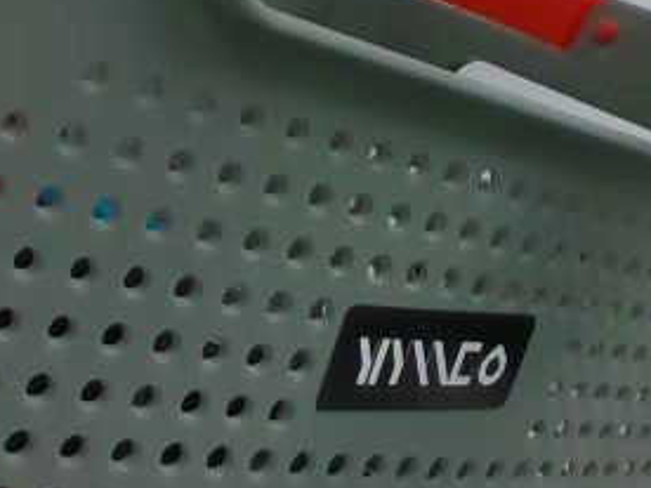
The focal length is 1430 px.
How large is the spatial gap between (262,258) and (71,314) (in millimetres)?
36

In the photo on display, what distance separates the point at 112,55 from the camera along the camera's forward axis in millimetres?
211

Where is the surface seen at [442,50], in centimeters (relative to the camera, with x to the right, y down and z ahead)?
(4.3, -7.1, 52.3)

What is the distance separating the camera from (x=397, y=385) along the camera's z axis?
0.281 m

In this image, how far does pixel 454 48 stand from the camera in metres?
0.521

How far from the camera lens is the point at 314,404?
26.8 centimetres

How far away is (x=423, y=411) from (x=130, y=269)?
3.31 inches

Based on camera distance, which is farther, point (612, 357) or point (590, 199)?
point (612, 357)

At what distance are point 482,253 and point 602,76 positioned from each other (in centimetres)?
21.9

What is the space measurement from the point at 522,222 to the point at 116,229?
94mm

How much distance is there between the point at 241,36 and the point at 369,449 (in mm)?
98

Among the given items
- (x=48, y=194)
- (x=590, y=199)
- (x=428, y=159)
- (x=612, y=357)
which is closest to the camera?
(x=48, y=194)

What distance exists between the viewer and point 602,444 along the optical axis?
346 mm

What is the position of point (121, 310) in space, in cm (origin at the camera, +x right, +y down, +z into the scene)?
(-3.3, 1.1, 23.2)

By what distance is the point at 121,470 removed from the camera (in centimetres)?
24.5

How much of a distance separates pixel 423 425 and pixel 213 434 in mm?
54

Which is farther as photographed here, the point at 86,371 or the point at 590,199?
the point at 590,199

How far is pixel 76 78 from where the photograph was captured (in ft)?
0.688

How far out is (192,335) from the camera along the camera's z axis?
24.3cm

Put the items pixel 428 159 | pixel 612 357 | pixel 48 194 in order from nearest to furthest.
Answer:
1. pixel 48 194
2. pixel 428 159
3. pixel 612 357

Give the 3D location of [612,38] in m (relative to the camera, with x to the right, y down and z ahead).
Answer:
(0.096, -0.069, 0.484)

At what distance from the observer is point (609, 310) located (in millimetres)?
325

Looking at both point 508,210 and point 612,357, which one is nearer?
point 508,210
